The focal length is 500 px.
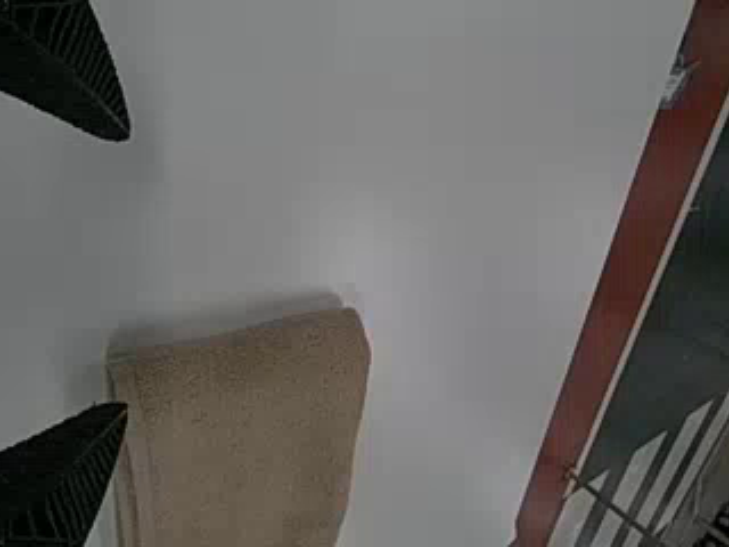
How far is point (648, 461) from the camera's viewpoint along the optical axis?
14.066 ft

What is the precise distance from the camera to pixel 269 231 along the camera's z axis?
0.937 feet

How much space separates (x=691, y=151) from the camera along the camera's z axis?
259.5 cm

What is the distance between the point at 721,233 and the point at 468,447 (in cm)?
343.5

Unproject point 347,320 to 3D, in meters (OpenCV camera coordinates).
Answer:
(-0.012, 0.031, 0.330)

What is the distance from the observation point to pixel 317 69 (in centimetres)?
26.2

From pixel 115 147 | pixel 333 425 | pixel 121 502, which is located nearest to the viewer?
pixel 115 147

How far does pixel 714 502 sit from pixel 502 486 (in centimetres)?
793.1

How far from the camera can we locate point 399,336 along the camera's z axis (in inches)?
15.68

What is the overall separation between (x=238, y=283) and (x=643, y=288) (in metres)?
3.095

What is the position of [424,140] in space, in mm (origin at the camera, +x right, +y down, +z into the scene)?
(39, -88, 329)

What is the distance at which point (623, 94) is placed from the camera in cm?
44.7

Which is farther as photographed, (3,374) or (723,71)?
(723,71)

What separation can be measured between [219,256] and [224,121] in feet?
0.241

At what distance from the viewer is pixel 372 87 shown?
0.946 feet

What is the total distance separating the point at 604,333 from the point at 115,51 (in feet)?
10.294

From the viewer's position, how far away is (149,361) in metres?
0.258

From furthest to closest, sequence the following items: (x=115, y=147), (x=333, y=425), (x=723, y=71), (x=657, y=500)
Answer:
(x=657, y=500) → (x=723, y=71) → (x=333, y=425) → (x=115, y=147)

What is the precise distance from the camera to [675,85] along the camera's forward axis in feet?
5.976

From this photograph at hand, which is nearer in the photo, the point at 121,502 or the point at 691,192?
the point at 121,502

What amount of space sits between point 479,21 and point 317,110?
0.420 ft

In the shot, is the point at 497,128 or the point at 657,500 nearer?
the point at 497,128

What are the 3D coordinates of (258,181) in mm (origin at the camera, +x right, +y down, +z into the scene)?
(-59, -51, 268)
